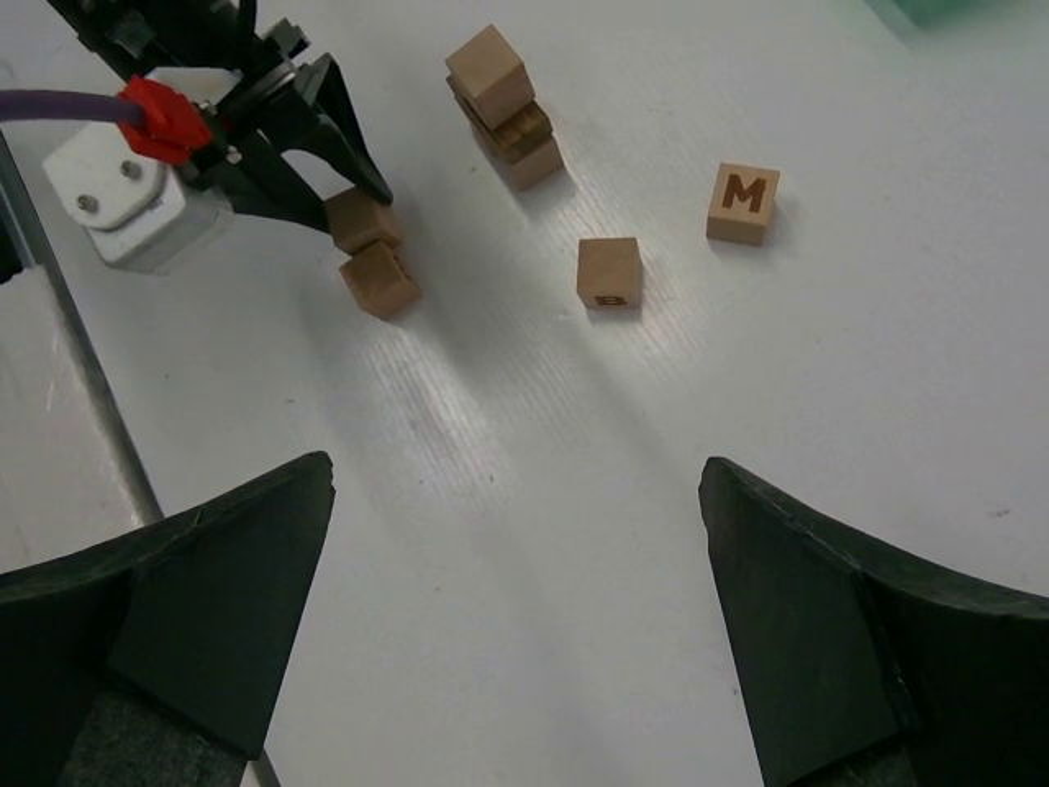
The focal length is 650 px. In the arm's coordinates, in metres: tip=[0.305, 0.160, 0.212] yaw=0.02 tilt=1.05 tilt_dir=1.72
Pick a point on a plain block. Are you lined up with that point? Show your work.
Plain block: pixel (363, 222)
Where the gripper would land, going straight down: (614, 486)
Gap right in the image ≈ -0.134 m
Gap up in the image ≈ 0.145 m
Image right, in the arm's axes = (cos(yaw), sin(yaw)) = (cos(0.02), sin(0.02)) = (1.000, 0.020)
Image up, in the arm's axes = (-sin(yaw), cos(yaw)) = (-0.020, 1.000)
Move = gap right × image right + gap up × image up = -0.134 × (1.000, 0.020) + 0.145 × (-0.020, 1.000) = (-0.137, 0.142) m
Goal = tip + move = (0.305, 0.160) + (-0.137, 0.142) = (0.168, 0.302) m
Length of the move = √((-0.137)² + 0.142²) = 0.197 m
Lined up (within 0.02 m)? 0.197 ≥ 0.02, so no
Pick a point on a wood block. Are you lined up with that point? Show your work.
Wood block: pixel (744, 192)
Where the gripper would land, going straight down: (614, 486)
Gap right in the image ≈ 0.071 m
Gap up in the image ≈ 0.144 m
Image right, in the arm's axes = (cos(yaw), sin(yaw)) = (cos(0.02), sin(0.02)) = (1.000, 0.020)
Image up, in the arm's axes = (-sin(yaw), cos(yaw)) = (-0.020, 1.000)
Move = gap right × image right + gap up × image up = 0.071 × (1.000, 0.020) + 0.144 × (-0.020, 1.000) = (0.068, 0.145) m
Goal = tip + move = (0.305, 0.160) + (0.068, 0.145) = (0.373, 0.305) m
Length of the move = √(0.068² + 0.145²) = 0.160 m
Lined up (within 0.02 m)? 0.160 ≥ 0.02, so no
